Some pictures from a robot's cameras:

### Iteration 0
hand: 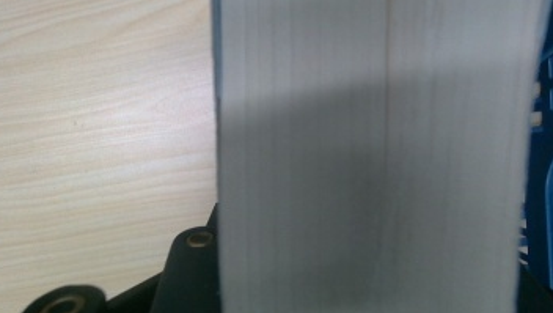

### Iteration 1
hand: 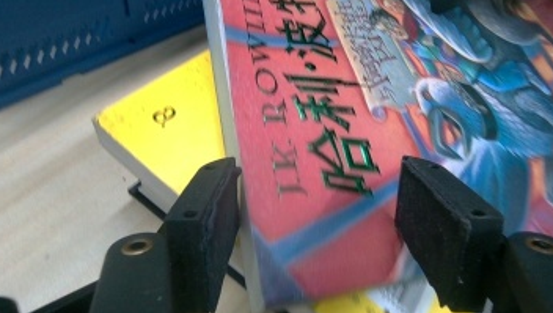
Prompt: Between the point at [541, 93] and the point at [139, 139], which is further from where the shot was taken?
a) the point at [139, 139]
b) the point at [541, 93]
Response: b)

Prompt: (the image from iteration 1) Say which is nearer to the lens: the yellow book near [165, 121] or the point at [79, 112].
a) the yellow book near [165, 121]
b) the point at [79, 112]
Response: a)

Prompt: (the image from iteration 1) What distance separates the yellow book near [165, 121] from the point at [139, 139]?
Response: 1.2 cm

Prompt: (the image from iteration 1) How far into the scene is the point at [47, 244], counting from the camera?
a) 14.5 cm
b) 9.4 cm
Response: a)

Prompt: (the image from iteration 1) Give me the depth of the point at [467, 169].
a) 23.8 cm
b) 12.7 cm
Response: b)

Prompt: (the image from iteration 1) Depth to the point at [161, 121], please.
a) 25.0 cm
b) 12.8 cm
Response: b)

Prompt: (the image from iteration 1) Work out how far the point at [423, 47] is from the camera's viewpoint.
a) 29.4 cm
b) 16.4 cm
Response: b)

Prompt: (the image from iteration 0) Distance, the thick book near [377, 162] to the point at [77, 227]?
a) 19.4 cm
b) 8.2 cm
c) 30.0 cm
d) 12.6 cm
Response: c)

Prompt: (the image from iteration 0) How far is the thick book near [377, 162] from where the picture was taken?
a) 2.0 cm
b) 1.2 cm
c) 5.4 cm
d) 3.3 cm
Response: c)

